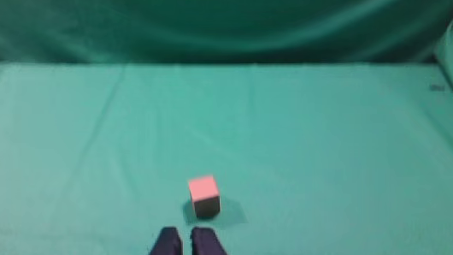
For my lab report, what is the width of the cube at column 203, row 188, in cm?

3.0 centimetres.

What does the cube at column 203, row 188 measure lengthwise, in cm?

4.5 centimetres.

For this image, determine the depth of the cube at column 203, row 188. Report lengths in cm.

45.8 centimetres.

